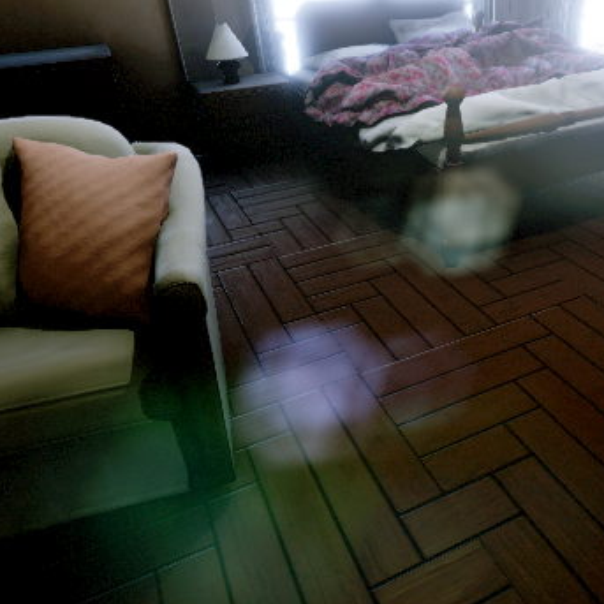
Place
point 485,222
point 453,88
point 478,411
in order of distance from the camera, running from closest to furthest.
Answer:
point 478,411 < point 453,88 < point 485,222

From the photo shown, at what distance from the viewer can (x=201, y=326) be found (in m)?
1.26

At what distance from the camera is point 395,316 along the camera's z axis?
2.18 meters

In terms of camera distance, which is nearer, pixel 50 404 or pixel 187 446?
pixel 50 404

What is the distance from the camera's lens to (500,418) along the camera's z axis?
5.38ft

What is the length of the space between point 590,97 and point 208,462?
233 cm

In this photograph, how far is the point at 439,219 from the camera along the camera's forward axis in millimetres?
2894

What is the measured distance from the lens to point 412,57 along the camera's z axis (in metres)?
3.23

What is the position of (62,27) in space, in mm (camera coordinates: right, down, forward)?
(-1415, -1681, 3720)

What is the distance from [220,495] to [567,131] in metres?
2.05

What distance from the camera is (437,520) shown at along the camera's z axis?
1387 mm

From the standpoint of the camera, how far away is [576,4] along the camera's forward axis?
4.07 m

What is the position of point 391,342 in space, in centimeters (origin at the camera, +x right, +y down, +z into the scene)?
(34, 15, 204)

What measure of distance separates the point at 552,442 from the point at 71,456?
1.24 m

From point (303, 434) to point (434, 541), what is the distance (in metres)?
0.52

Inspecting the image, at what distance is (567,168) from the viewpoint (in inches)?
95.4

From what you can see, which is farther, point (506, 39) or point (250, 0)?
point (250, 0)

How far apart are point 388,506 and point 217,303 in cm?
126

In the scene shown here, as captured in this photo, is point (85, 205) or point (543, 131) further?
point (543, 131)

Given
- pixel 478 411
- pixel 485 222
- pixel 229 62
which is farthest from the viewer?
pixel 229 62

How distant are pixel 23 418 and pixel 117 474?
277 mm

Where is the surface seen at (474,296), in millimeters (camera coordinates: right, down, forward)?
(717, -21, 2223)

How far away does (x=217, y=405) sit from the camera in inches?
54.2
